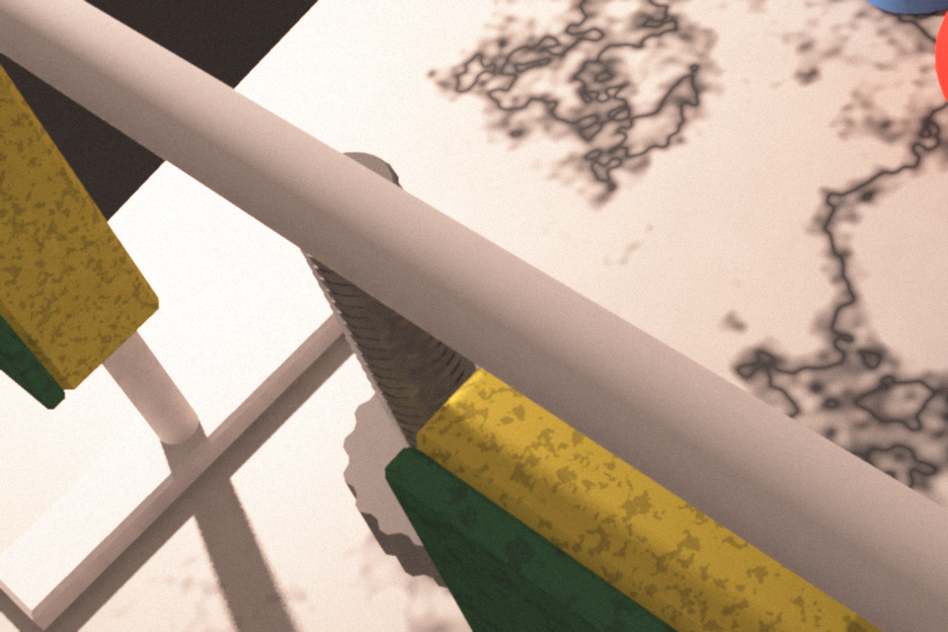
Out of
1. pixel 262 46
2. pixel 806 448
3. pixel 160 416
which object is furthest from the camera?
pixel 262 46

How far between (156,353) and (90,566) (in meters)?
0.093

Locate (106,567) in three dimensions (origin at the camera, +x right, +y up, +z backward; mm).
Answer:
(-126, -86, -510)

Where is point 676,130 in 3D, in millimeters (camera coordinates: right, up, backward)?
(77, 71, -568)

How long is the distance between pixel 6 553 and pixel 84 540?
0.029m

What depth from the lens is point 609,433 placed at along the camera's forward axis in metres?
0.187

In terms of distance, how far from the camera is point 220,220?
59.7 centimetres

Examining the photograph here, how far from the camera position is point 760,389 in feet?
1.621

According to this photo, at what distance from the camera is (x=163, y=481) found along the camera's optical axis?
514 mm

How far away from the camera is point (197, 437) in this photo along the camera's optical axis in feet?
1.710

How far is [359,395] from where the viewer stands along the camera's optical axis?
53.1cm

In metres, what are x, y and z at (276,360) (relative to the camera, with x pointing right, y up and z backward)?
(-0.070, -0.016, -0.533)

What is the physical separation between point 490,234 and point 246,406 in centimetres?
11.2

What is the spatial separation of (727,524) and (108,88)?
127 mm

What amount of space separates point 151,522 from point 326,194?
32.7cm

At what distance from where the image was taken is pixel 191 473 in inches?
20.47

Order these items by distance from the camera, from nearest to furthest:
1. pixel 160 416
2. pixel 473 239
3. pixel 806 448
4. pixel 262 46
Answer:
pixel 806 448, pixel 473 239, pixel 160 416, pixel 262 46

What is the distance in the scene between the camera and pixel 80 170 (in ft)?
5.269

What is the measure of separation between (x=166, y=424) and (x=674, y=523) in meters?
0.338

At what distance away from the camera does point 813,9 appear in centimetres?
58.9

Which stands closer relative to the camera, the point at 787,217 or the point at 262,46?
the point at 787,217

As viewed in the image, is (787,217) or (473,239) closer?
(473,239)
